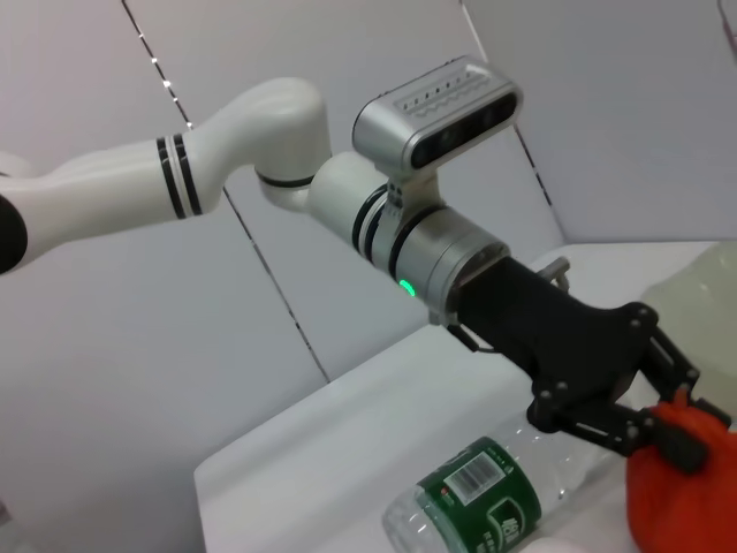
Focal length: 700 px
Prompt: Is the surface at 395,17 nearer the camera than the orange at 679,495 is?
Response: No

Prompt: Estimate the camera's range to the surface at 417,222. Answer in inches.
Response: Approx. 17.7 in

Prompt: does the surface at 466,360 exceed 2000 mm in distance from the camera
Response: No

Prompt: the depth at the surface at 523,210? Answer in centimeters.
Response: Approx. 101.0 cm

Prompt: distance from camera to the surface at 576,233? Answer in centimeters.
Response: Approx. 99.0 cm

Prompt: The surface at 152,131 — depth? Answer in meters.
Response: Approx. 0.866 m

